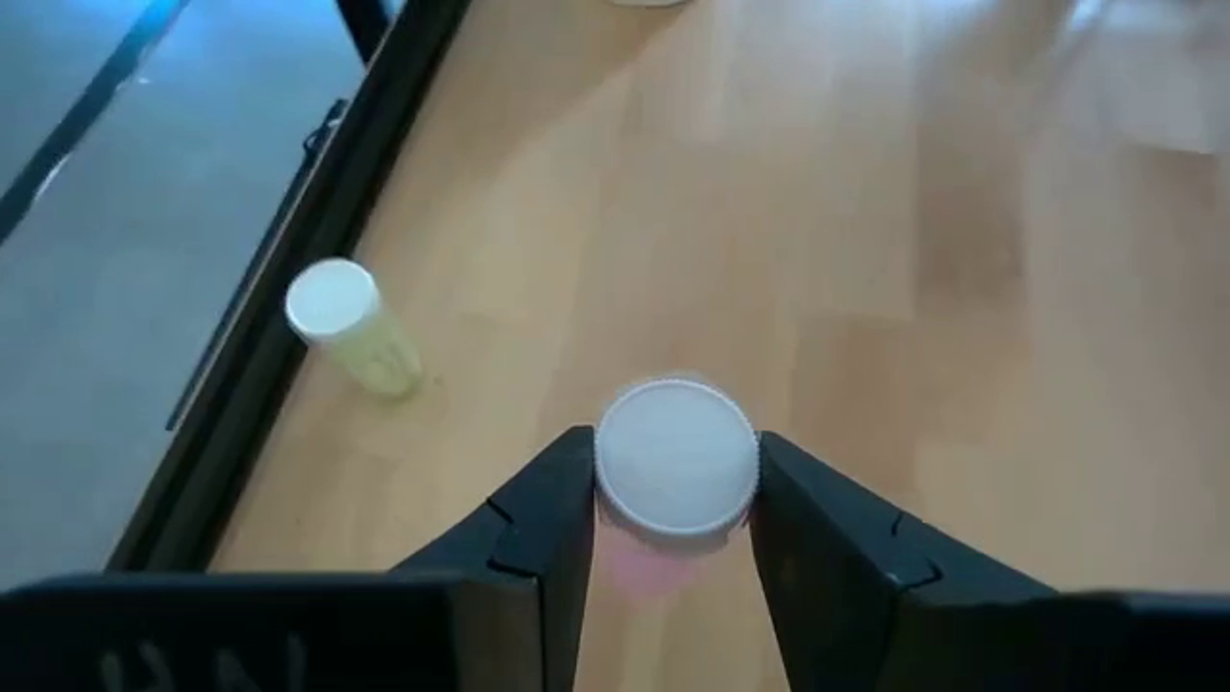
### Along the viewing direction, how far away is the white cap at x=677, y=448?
Roughly 9.8 centimeters

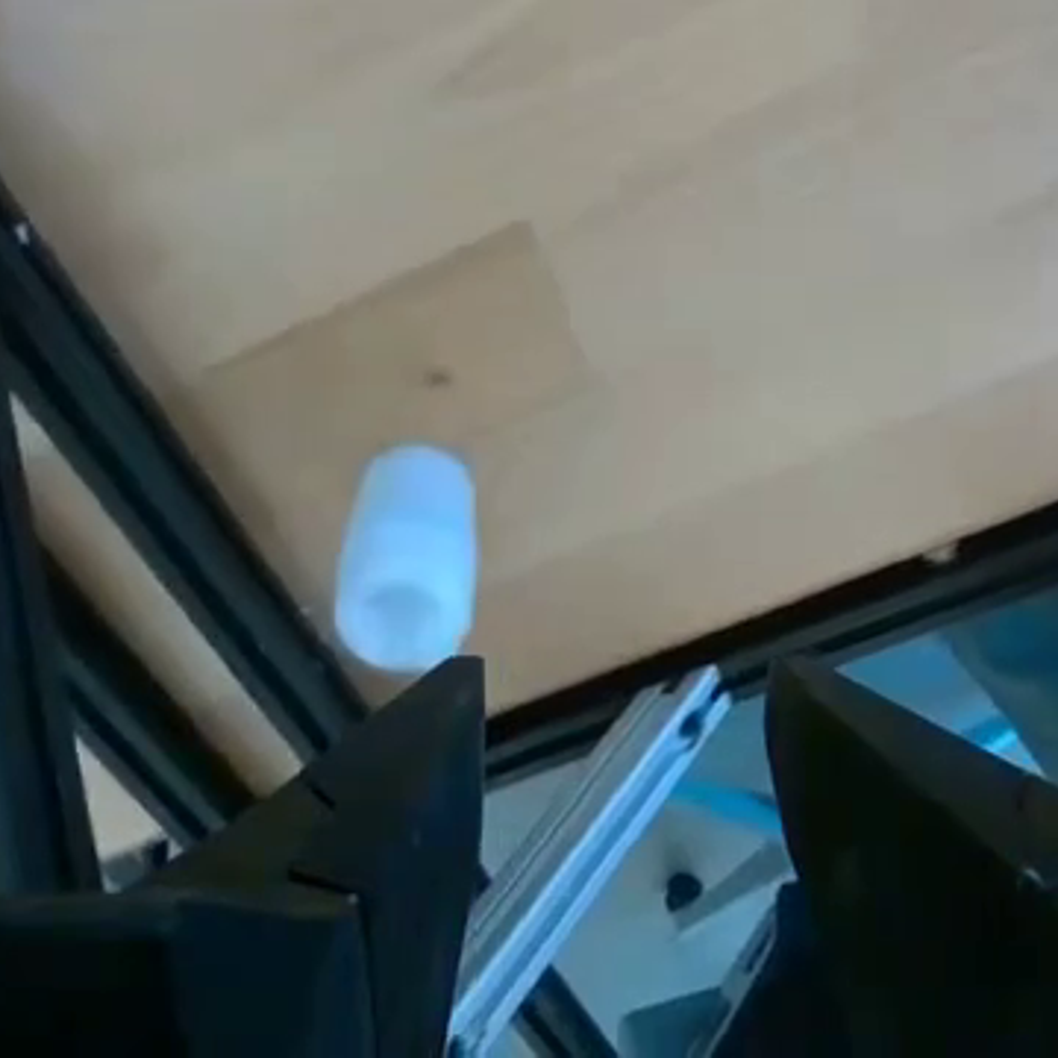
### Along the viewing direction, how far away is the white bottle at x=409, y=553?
Roughly 22.2 centimeters

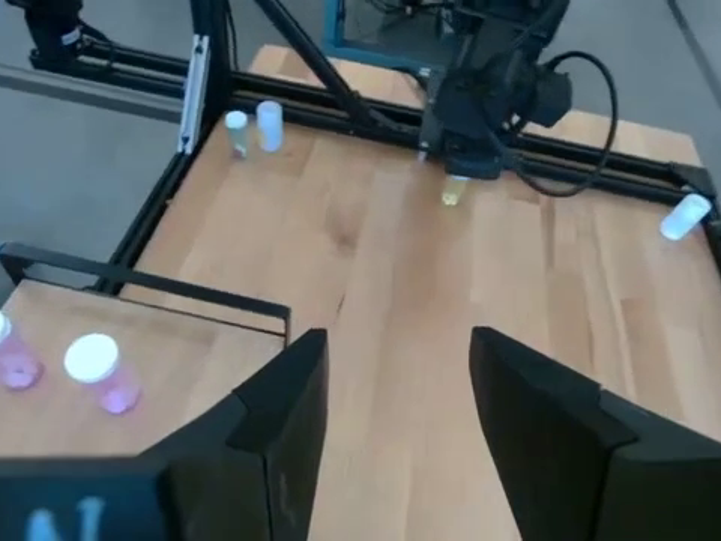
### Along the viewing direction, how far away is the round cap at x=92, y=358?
Roughly 26.1 centimeters

